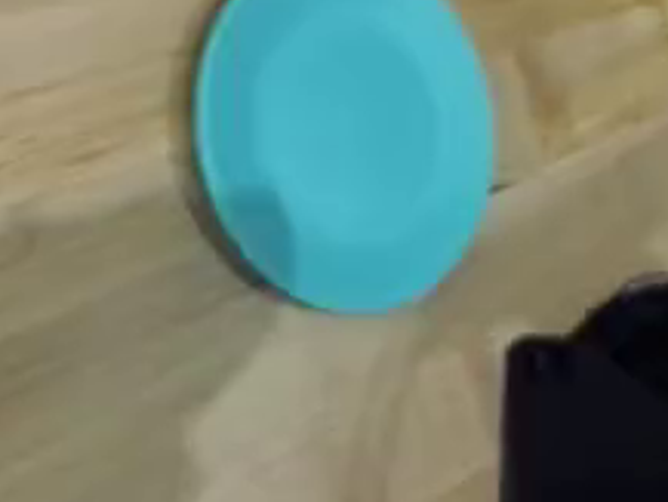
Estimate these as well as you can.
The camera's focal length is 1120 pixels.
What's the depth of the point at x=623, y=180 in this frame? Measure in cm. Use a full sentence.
The camera is separated from the point at x=623, y=180 by 44.2 centimetres.
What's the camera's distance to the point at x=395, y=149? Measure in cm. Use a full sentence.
The distance from the camera to the point at x=395, y=149 is 36.3 centimetres.
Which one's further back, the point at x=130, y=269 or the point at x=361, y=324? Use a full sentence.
For the point at x=130, y=269 versus the point at x=361, y=324, the deeper object is the point at x=361, y=324.
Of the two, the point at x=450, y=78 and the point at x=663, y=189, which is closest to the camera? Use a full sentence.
Looking at the point at x=450, y=78 and the point at x=663, y=189, the camera sits closer to the point at x=450, y=78.
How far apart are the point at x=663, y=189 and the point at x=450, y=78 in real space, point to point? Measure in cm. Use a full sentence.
A straight line from the point at x=663, y=189 to the point at x=450, y=78 would be 13.3 centimetres long.
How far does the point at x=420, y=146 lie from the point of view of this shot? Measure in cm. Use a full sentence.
Judging by eye, the point at x=420, y=146 is 36.8 centimetres from the camera.
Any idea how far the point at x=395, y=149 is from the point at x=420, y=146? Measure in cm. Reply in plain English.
Straight-line distance, the point at x=395, y=149 to the point at x=420, y=146: 1.0 centimetres.
